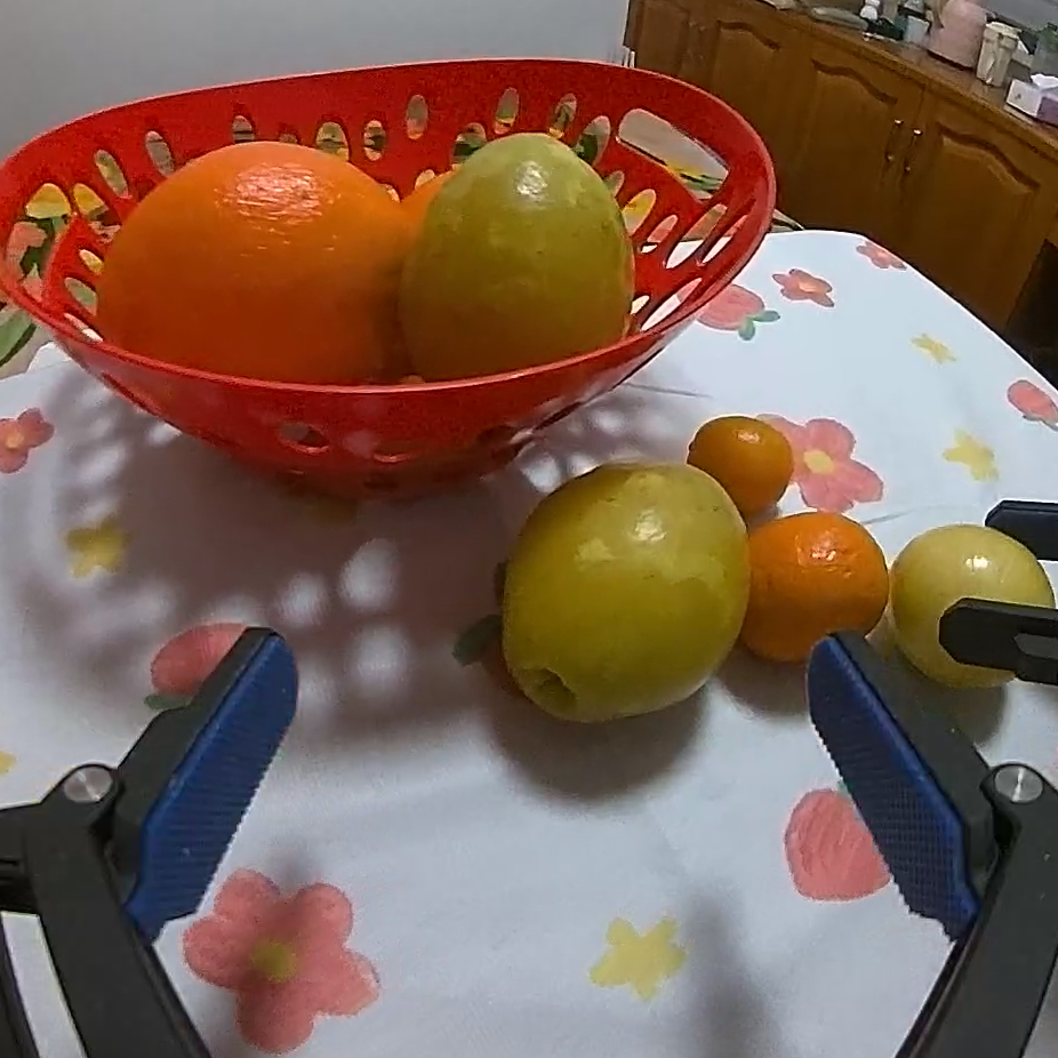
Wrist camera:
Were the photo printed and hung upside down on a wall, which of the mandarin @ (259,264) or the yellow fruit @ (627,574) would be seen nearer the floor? the mandarin
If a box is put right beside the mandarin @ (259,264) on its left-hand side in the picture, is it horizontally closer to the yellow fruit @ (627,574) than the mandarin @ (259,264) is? no
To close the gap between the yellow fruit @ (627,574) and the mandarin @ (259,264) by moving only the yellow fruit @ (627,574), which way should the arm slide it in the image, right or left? left
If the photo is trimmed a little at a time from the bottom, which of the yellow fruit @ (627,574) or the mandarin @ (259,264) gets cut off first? the yellow fruit
